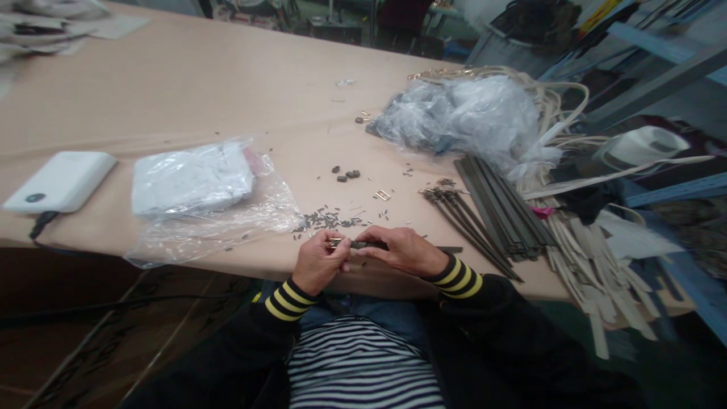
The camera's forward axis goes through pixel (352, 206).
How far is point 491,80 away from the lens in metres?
0.504

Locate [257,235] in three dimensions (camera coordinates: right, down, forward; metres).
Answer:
(-0.155, 0.062, 0.295)

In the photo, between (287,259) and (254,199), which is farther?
(254,199)

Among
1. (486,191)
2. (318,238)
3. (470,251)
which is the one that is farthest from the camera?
(486,191)

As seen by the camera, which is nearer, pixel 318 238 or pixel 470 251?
pixel 318 238

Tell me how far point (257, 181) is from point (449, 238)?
0.395 metres

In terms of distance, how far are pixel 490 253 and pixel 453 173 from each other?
0.809 ft

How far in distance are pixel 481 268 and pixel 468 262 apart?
2.3cm

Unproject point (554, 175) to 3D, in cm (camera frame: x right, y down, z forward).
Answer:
(41.5, -8.6, 37.0)

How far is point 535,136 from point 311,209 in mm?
526

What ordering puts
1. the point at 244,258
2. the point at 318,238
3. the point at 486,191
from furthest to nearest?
the point at 486,191
the point at 244,258
the point at 318,238

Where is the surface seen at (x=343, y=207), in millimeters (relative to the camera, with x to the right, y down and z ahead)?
(-16, -1, 345)

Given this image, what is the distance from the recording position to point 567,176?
366mm

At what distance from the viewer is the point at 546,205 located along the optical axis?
35.9 centimetres

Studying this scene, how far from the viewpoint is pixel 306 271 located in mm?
221

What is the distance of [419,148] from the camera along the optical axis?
0.451m

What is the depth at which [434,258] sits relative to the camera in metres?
0.200

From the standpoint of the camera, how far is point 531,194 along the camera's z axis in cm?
37.1

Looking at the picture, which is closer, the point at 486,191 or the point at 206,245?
the point at 206,245

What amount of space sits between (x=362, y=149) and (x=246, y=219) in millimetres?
330

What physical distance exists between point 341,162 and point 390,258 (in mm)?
299

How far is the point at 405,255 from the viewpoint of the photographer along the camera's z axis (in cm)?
20.7

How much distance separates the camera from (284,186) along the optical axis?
0.352 metres
